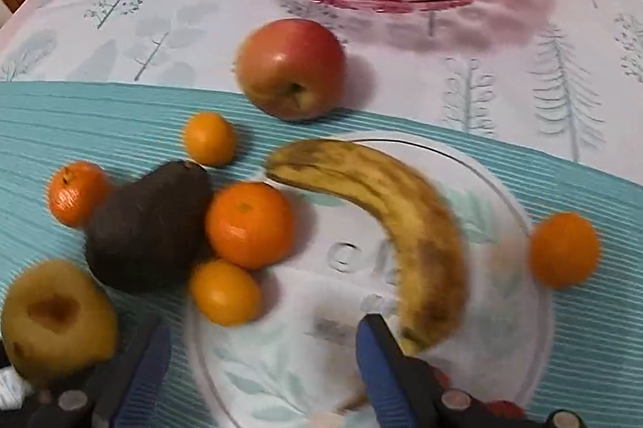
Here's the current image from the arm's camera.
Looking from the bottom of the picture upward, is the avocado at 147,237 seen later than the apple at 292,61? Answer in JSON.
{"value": "no"}
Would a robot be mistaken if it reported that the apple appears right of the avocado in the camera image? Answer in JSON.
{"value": "no"}
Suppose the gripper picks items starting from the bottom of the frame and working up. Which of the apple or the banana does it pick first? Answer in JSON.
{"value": "the banana"}
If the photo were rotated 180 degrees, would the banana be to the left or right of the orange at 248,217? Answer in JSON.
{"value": "left"}
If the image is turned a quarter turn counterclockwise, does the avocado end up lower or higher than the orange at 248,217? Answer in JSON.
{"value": "lower"}
